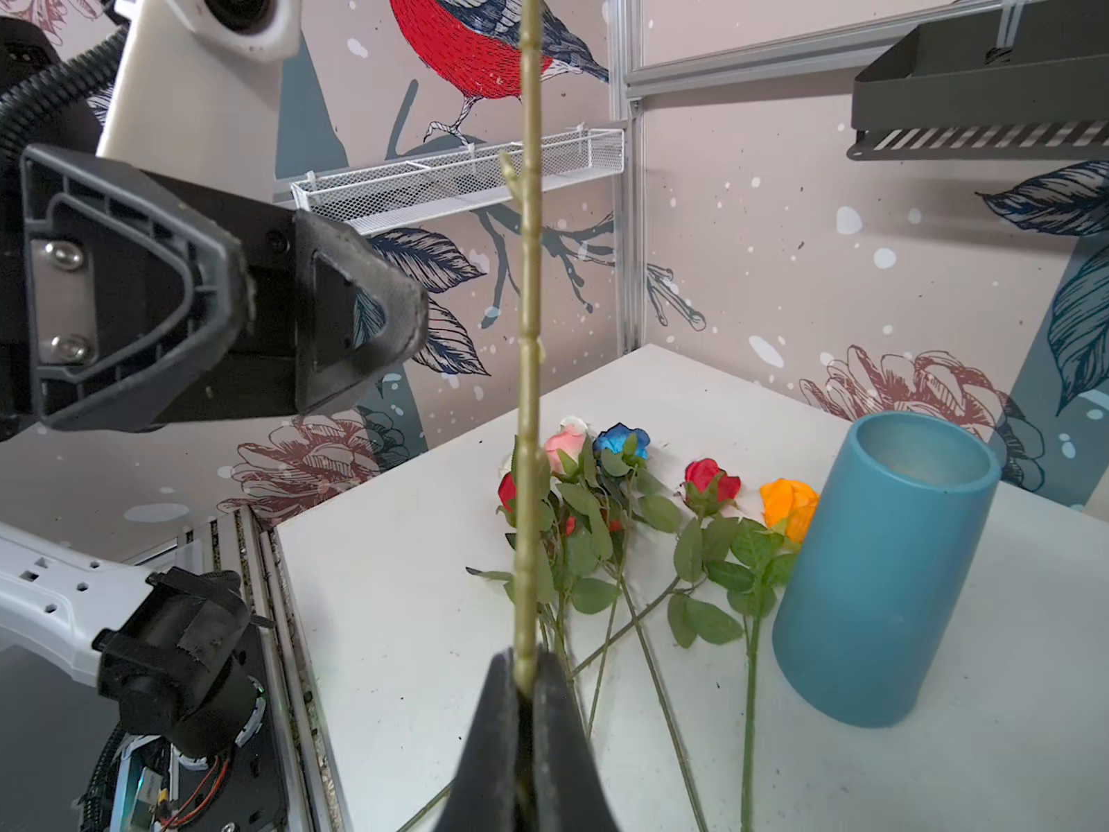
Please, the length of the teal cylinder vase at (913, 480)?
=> 21.9 centimeters
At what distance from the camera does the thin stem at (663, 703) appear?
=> 37.7 centimeters
